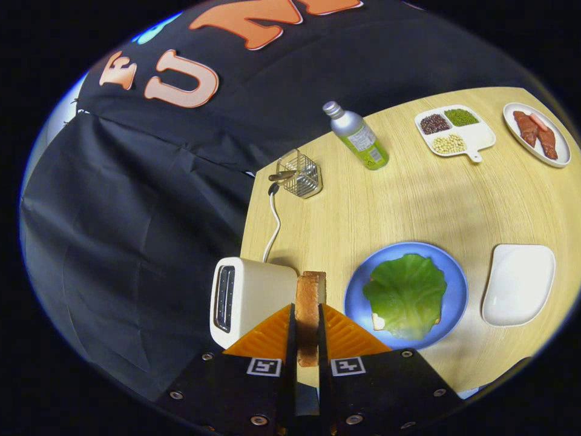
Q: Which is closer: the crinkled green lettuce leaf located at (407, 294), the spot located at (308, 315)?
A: The spot located at (308, 315).
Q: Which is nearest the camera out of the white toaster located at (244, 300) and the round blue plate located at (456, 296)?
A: The round blue plate.
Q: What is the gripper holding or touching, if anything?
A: It is holding what looks like a slice of bread with a brown crust.
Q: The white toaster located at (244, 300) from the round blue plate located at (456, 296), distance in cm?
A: 34.6cm.
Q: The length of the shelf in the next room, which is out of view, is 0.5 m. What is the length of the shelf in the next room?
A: 0.5 m
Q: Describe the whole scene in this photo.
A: A gripper with orange fingers is above a light wooden table that holds a white toaster, a blue plate with a green leaf, a bottle and a wire basket. There are also white dishes, including a divided one with beans or grains and one with reddish-brown food. Dark fabric with large orange letters hangs behind the table.
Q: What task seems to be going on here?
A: A sandwich seems to be being put together.
